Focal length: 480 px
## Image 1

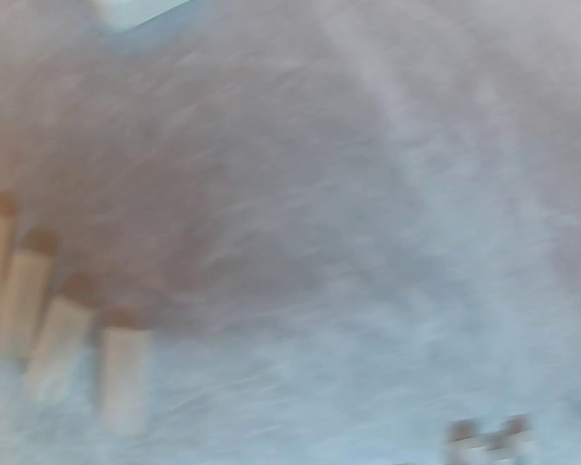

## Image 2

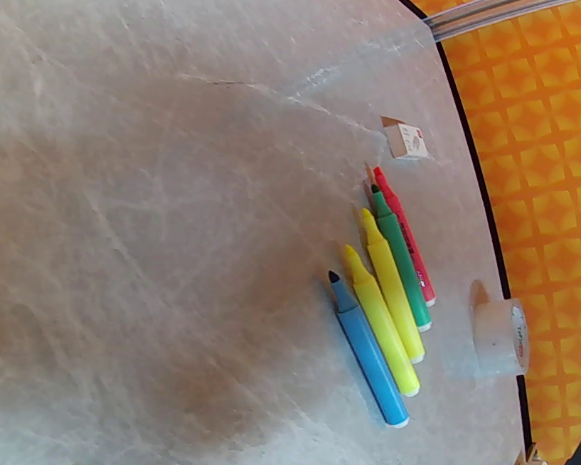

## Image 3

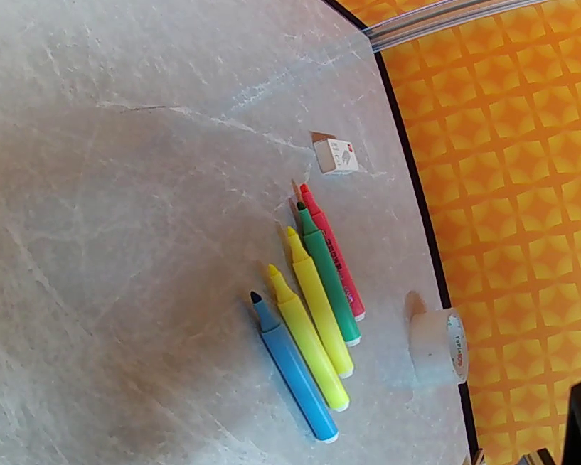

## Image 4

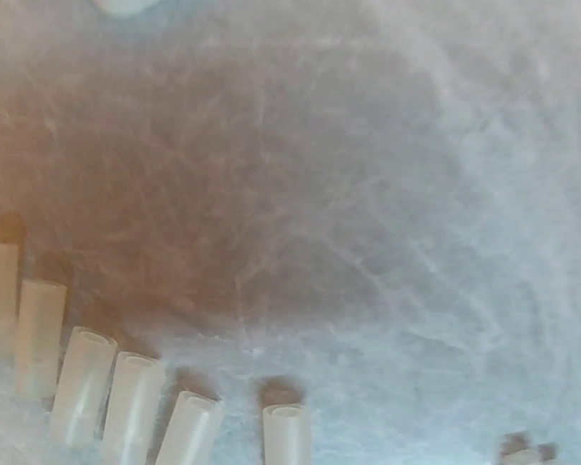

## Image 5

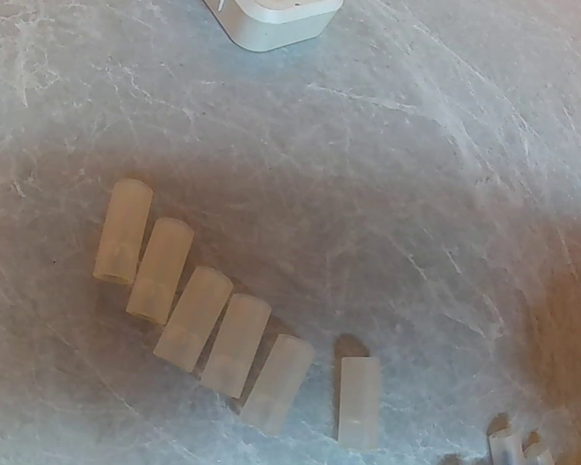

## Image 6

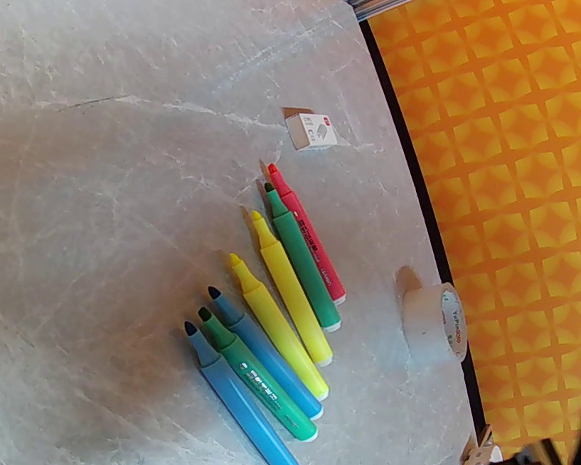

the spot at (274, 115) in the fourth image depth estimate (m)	0.155
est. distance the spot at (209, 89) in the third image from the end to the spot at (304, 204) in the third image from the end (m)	0.050
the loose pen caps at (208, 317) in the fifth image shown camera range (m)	0.169
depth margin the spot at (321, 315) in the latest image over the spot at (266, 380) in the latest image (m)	0.070
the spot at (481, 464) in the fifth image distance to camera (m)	0.192
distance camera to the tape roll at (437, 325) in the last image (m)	0.472
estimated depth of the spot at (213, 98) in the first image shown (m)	0.178
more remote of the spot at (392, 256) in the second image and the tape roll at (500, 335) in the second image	tape roll at (500, 335) in the second image
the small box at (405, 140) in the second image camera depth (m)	0.419
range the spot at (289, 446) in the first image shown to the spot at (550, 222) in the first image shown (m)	0.159
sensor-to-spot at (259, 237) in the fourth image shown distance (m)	0.152
